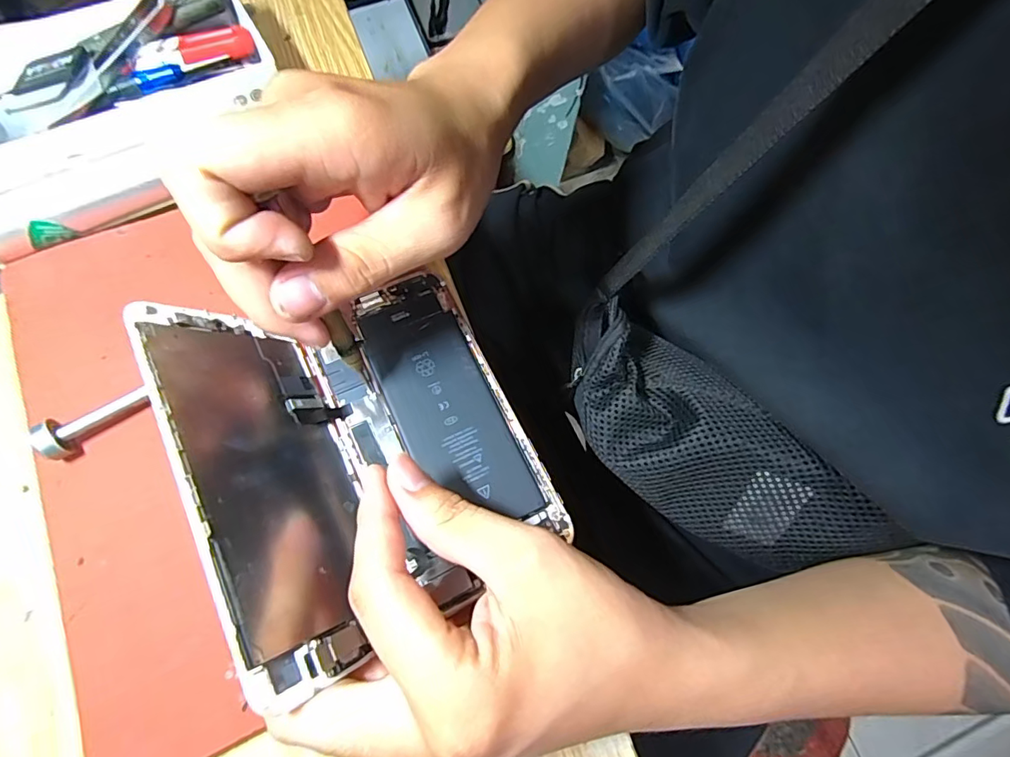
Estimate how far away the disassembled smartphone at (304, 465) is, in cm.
20.8
